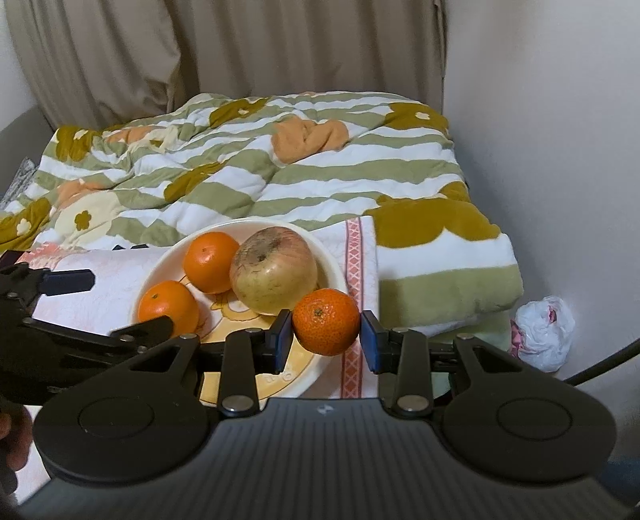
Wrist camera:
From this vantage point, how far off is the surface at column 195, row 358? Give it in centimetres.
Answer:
Roughly 8.1 centimetres
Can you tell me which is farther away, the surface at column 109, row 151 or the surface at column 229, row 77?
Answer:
The surface at column 229, row 77
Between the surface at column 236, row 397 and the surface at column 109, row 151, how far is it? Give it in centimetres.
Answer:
Roughly 118.3 centimetres
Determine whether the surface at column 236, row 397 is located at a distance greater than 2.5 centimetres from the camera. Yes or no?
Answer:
Yes
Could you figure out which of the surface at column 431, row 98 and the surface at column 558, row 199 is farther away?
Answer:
The surface at column 431, row 98
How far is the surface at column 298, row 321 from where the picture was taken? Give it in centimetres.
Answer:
Roughly 13.2 centimetres
